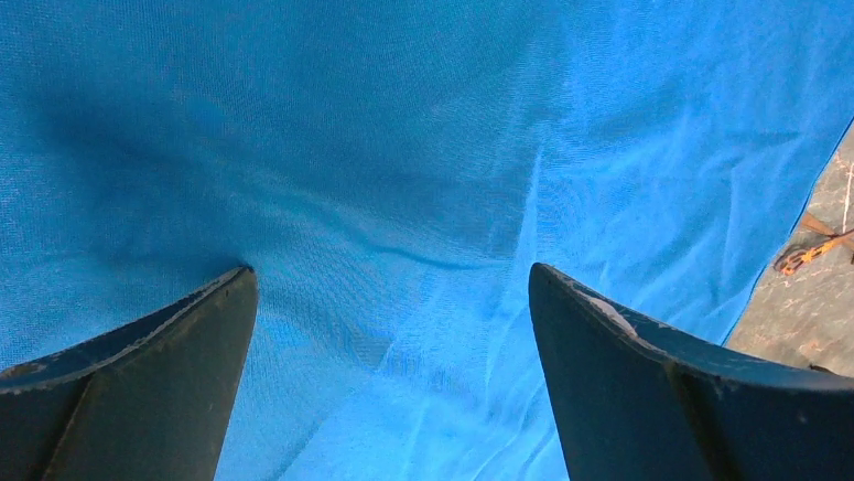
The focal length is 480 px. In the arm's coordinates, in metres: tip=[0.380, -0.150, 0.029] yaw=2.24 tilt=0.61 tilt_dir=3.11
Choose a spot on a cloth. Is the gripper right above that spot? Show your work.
Cloth: pixel (386, 125)
Going straight down, the gripper lands at: (368, 252)
Gap right in the image ≈ 0.006 m
Gap up in the image ≈ 0.043 m
Image right, in the arm's axes = (cos(yaw), sin(yaw)) = (cos(2.24), sin(2.24)) = (-0.620, 0.784)
Image up, in the arm's axes = (-sin(yaw), cos(yaw)) = (-0.784, -0.620)
Move = gap right × image right + gap up × image up = 0.006 × (-0.620, 0.784) + 0.043 × (-0.784, -0.620) = (-0.037, -0.022) m
Target = tip + move = (0.380, -0.150) + (-0.037, -0.022) = (0.343, -0.172) m
Length of the move = √((-0.037)² + (-0.022)²) = 0.043 m
Lined up (within 0.02 m)? 0.043 ≥ 0.02, so no
